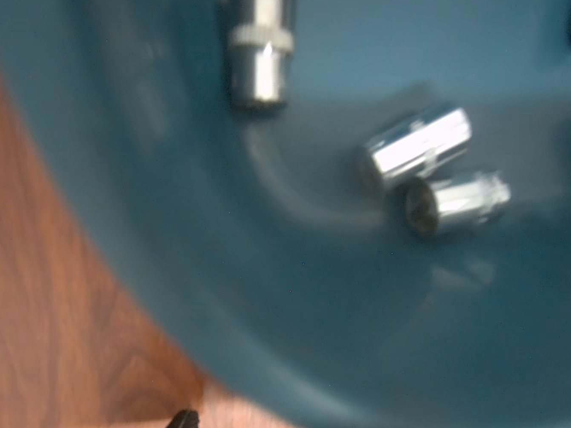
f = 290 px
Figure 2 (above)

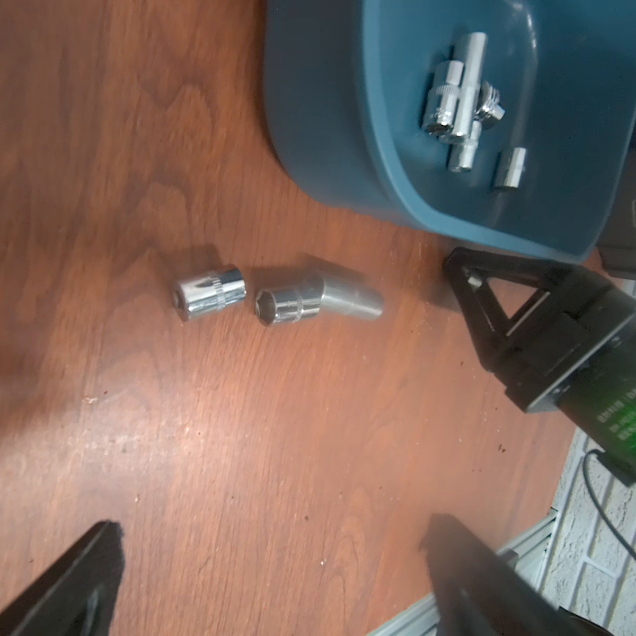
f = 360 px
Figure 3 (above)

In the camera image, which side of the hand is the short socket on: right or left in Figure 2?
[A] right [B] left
A
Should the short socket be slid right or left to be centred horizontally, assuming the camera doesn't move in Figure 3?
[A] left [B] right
B
